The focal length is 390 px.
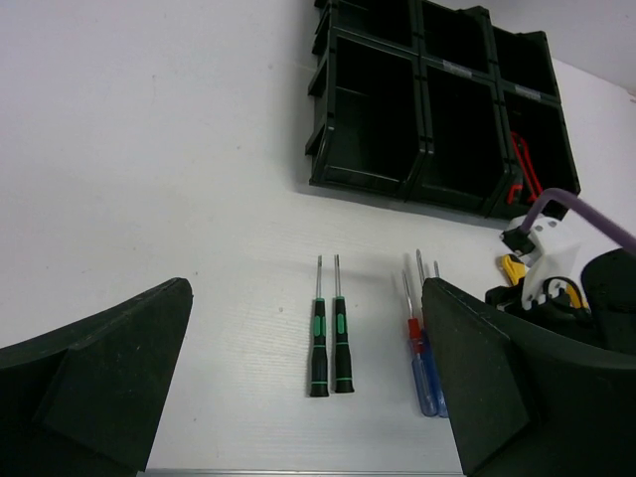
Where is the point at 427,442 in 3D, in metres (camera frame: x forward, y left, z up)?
(0.404, -0.112, -0.209)

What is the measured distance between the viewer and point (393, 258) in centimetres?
46.0

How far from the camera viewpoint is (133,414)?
0.344 feet

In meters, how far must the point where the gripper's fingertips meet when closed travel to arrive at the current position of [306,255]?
0.273

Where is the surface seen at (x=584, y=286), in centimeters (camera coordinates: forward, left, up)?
(24.3, -16.7, -2.7)

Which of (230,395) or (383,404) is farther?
(383,404)

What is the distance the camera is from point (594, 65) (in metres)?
0.743

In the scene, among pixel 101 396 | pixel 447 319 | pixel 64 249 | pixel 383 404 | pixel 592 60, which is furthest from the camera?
pixel 592 60

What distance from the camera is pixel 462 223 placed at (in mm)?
517

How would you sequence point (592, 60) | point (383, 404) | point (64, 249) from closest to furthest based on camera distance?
point (64, 249) < point (383, 404) < point (592, 60)

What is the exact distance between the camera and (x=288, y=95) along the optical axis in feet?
1.584

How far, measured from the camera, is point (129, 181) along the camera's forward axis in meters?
0.382

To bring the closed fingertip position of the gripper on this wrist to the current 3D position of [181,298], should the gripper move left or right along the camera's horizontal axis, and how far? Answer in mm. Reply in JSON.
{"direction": "left", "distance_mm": 45}

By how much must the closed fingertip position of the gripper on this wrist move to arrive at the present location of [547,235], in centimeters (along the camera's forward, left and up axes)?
(15.3, -18.4, 2.3)

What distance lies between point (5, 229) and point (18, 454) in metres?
0.346

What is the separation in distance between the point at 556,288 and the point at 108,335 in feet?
1.044

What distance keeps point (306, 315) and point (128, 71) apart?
0.327 meters

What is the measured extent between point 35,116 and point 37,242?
0.129 metres

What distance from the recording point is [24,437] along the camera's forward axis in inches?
2.67

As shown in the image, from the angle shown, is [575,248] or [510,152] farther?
[510,152]

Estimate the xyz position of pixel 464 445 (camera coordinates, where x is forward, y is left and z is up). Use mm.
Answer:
(110, -41, -58)

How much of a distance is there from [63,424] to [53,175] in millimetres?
359

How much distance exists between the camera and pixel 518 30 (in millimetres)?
685

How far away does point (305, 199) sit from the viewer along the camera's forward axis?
44.5 centimetres

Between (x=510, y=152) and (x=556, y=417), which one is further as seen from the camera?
(x=510, y=152)

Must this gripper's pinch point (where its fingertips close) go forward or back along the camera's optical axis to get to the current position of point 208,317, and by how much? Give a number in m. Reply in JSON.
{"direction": "forward", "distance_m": 0.218}

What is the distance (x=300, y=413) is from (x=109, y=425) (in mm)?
301
